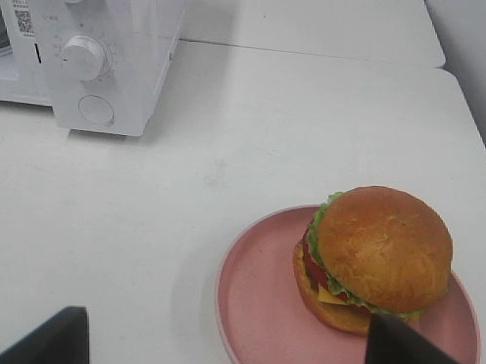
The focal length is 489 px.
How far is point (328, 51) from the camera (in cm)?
67.9
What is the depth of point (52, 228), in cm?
44.6
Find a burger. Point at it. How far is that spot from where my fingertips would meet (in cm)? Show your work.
Where the fingertips would meet: at (234, 344), depth: about 12.0 cm
Burger: at (375, 258), depth: about 31.8 cm
Forward = object depth - fingertip depth = 31.8 - 12.0 = 19.8 cm
Right of the fingertips: about 9.2 cm
Down from the fingertips: about -0.4 cm
Distance = sqrt(forward^2 + right^2 + down^2) = sqrt(19.8^2 + 9.2^2 + (-0.4)^2) = 21.8 cm
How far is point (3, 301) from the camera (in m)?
0.394
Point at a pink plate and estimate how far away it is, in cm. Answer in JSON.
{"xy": [282, 343], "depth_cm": 37.0}
